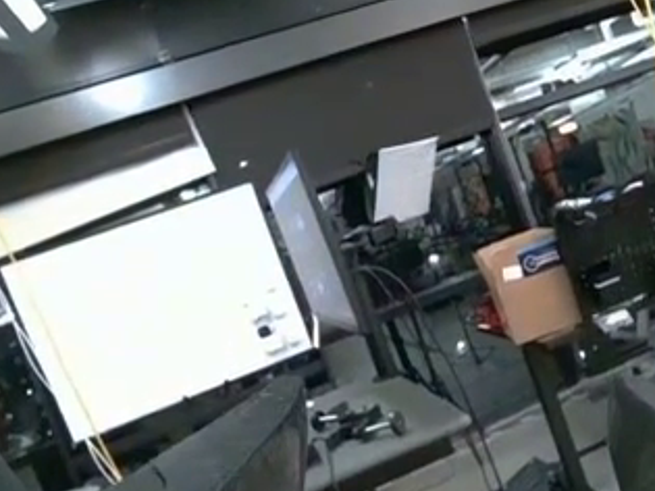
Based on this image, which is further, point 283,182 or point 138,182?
point 138,182

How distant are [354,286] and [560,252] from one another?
1376 mm

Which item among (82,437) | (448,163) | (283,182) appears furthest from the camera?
(448,163)

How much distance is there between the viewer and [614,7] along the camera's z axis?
3857 millimetres

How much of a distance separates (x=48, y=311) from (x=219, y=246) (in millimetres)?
796

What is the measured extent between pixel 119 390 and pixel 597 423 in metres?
2.32

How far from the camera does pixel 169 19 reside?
351.6 centimetres

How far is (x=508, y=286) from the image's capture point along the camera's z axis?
2.35 m

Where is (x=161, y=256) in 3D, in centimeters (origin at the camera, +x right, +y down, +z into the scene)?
(-75.0, 5.7, 319.0)

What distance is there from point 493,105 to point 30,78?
237.3cm

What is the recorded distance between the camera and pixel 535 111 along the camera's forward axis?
3.83 m

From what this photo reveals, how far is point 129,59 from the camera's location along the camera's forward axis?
3.49m

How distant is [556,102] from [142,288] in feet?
8.15

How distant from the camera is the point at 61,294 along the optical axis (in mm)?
3143

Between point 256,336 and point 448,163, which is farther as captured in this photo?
point 448,163

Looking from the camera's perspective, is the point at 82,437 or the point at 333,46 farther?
the point at 333,46

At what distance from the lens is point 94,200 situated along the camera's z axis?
349.4cm

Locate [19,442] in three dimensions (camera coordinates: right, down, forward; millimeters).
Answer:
(-1501, 971, 3423)

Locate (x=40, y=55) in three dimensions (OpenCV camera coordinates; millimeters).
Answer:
(-1363, -908, 3457)

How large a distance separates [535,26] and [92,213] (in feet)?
8.48

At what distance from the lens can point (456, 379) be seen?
370.3 centimetres

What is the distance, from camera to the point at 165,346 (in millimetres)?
3164

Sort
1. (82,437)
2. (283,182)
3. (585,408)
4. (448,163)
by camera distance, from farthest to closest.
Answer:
(448,163) > (585,408) > (82,437) > (283,182)
